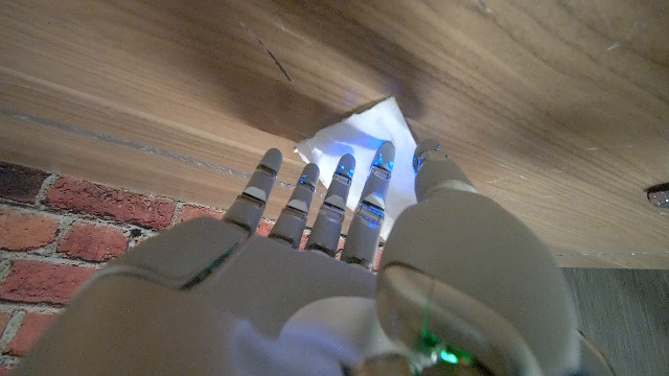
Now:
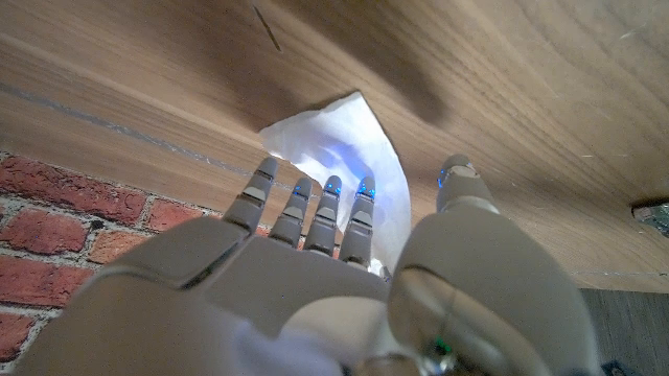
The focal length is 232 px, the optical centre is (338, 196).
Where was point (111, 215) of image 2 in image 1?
[146, 223]
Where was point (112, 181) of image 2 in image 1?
[145, 192]
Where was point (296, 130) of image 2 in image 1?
[308, 144]
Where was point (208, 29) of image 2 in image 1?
[227, 69]
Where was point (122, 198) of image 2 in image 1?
[155, 207]
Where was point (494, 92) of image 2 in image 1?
[492, 101]
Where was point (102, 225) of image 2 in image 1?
[140, 232]
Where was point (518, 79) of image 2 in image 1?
[513, 89]
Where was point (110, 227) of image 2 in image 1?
[147, 234]
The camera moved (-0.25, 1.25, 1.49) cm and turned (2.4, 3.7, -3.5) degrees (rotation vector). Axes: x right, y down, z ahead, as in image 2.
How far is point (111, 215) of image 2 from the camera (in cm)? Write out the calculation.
Same point in image 1: (146, 223)
Lens distortion: small
Without the rotation = (146, 223) rotated by (-2.4, -3.7, 3.5) degrees = (117, 222)
Shift in y = 222 - 215 = 7 px, too small to triangulate
Depth ≈ 41.0 cm
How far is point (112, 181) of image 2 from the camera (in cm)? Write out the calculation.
Same point in image 1: (145, 192)
Lens distortion: small
Without the rotation = (145, 192) rotated by (-2.4, -3.7, 3.5) degrees = (119, 189)
Shift in y = 189 - 181 = 8 px, too small to triangulate
Depth ≈ 41.4 cm
